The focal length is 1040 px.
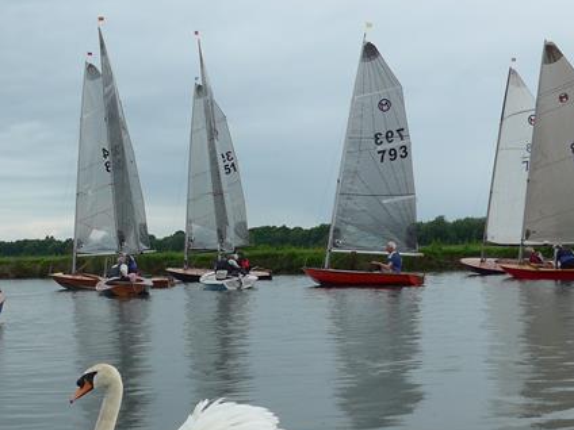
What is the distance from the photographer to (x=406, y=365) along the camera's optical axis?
1731cm

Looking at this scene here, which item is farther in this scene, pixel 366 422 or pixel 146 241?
pixel 146 241

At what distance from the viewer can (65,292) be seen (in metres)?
50.9

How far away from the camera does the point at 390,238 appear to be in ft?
161

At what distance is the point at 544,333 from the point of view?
2228cm

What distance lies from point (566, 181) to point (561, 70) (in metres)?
5.26

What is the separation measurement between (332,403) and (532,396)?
251 centimetres

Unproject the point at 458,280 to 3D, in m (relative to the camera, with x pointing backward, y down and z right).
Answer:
(-50.09, 3.08, 8.05)

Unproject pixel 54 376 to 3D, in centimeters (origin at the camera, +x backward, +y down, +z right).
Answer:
(-1694, 266, -381)

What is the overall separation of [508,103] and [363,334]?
36958mm

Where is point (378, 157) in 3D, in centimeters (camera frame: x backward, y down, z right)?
(-4813, -265, 417)

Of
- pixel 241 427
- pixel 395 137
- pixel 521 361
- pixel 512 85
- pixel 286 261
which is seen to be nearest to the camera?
pixel 241 427

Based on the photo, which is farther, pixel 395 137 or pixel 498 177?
pixel 498 177

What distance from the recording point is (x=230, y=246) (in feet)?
207

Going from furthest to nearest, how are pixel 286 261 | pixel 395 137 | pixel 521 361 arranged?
pixel 286 261, pixel 395 137, pixel 521 361

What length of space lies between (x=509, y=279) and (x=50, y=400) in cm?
3743

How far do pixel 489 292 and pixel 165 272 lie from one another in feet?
113

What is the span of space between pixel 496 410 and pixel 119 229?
148 feet

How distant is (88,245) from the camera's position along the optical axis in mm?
56798

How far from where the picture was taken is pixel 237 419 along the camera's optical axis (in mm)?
8145

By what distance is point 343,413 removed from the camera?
40.8 feet

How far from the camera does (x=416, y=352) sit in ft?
63.7

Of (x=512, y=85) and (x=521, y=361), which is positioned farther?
(x=512, y=85)
